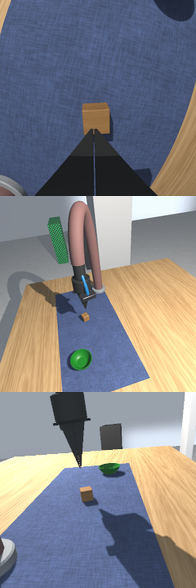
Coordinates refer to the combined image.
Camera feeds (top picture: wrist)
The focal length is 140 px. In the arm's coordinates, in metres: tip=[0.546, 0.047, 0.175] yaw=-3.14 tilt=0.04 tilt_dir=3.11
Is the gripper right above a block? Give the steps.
Block: at (96, 117)
Spot straight below the gripper: (91, 102)
Offset right in the image ≈ 0.005 m
Offset up in the image ≈ -0.011 m
Image right, in the arm's axes = (cos(yaw), sin(yaw)) = (cos(-3.14), sin(-3.14)) = (-1.000, -0.002)
Image up, in the arm's axes = (-sin(yaw), cos(yaw)) = (0.002, -1.000)
Move = offset right * image right + offset up * image up = 0.005 * (-1.000, -0.002) + (-0.011) * (0.002, -1.000) = (-0.005, 0.011) m
New position = tip + move = (0.546, 0.047) + (-0.005, 0.011) = (0.541, 0.058) m
Distance to move = sqrt((-0.005)^2 + 0.011^2) = 0.012 m
Lined up (within 0.02 m)? 0.012 < 0.02, so yes
